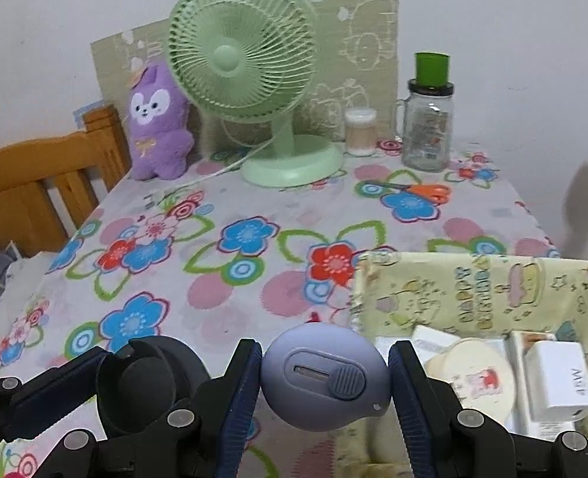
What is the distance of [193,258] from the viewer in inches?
16.86

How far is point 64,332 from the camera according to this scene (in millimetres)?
348

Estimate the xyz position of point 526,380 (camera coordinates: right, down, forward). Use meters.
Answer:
(0.171, 0.104, 0.210)

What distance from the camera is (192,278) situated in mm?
398

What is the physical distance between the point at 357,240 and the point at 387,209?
0.254 ft

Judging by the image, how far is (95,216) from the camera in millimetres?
557

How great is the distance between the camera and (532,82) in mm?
537

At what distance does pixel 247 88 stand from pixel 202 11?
12.0 centimetres

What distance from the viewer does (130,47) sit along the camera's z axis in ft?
1.897

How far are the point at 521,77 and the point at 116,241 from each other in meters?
0.763

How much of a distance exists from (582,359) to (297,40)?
42.8 cm

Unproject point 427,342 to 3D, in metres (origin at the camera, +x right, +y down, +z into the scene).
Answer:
(0.100, 0.078, 0.250)

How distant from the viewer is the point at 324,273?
38.0 cm

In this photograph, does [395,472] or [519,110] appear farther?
[519,110]

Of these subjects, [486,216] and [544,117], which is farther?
[544,117]

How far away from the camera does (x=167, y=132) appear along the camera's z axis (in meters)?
0.586

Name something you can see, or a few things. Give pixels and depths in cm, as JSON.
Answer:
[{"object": "cotton-swab cup", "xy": [362, 129], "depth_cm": 57.5}, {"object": "round cream case", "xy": [482, 376], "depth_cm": 21.9}, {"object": "white box", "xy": [560, 380], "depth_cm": 17.9}, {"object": "green desk fan", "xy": [243, 59], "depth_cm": 39.2}, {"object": "wooden headboard", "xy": [24, 186], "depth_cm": 74.2}, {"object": "yellow fabric basket", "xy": [478, 277], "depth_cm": 23.2}]

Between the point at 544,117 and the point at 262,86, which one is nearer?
the point at 262,86
